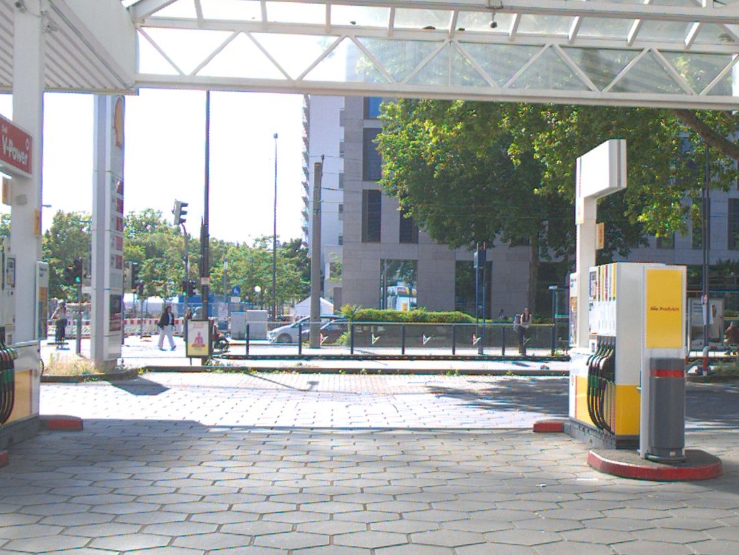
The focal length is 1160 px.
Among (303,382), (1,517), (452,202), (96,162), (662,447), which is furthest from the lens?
(452,202)

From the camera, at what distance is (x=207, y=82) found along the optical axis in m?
19.4

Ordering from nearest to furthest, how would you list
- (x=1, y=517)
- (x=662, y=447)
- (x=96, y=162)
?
(x=1, y=517) < (x=662, y=447) < (x=96, y=162)

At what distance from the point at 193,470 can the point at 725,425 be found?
7960 millimetres

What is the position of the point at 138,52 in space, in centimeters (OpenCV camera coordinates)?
(-378, -352, 1960)

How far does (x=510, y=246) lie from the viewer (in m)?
64.6

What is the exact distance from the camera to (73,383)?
74.7 ft

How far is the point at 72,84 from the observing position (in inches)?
766

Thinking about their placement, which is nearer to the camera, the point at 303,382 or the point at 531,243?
the point at 303,382

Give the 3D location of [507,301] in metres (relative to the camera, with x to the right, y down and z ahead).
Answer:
(9.27, 1.52, 77.35)

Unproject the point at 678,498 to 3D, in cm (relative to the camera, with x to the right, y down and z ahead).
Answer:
(248, 169, 908)

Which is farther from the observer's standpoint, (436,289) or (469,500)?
(436,289)

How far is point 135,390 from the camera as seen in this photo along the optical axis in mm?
21348

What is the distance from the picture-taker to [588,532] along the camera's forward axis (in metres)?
7.52

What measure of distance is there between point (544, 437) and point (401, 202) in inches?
1981

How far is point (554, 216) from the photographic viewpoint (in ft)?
207

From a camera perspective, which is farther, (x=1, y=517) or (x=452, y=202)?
(x=452, y=202)

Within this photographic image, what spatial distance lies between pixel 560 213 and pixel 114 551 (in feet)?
210

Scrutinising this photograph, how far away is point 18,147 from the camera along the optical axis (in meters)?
13.2

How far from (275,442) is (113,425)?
9.08 ft

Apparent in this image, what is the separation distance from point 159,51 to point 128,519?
1239cm

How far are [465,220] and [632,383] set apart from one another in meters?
56.3

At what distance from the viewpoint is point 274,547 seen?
743cm
